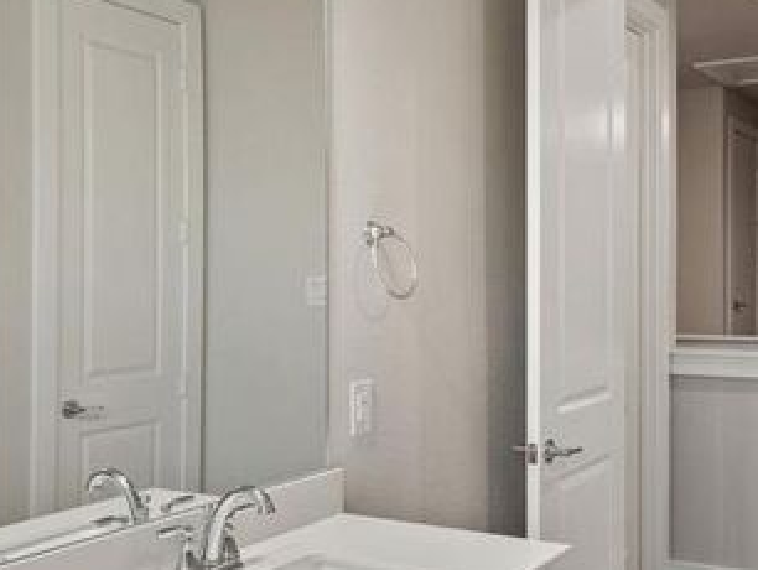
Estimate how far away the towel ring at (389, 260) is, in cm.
236.3
